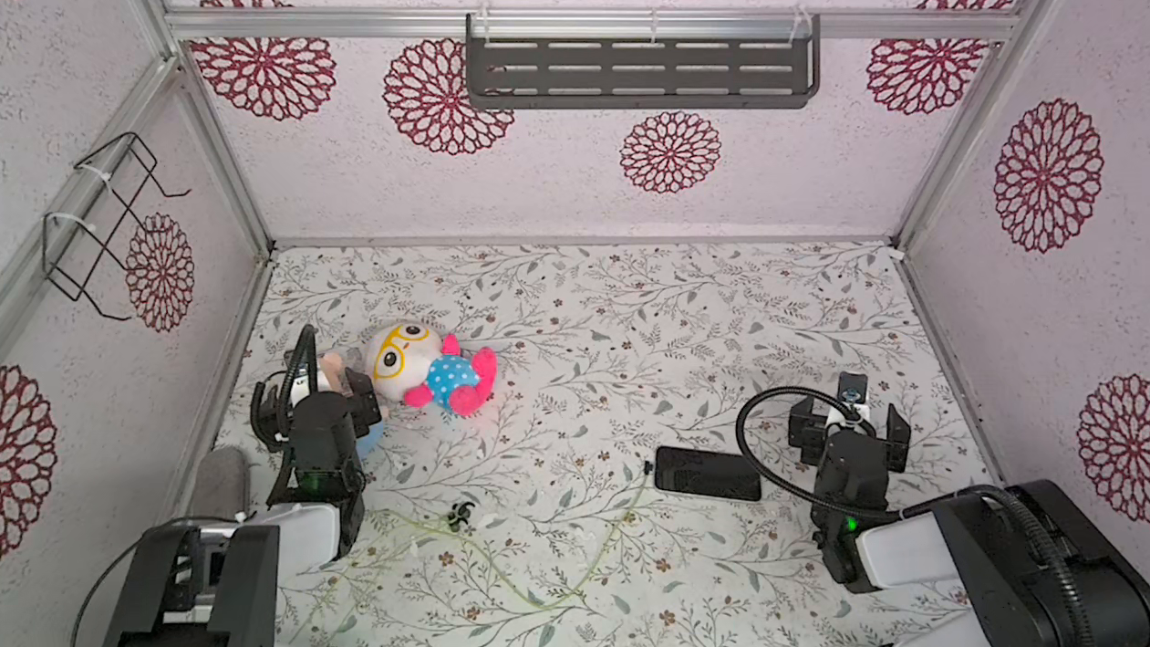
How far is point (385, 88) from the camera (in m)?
1.044
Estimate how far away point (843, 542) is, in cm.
71.4
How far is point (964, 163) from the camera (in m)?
1.110
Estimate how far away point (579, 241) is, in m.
1.258
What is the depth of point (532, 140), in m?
1.125
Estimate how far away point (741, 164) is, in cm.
116.5
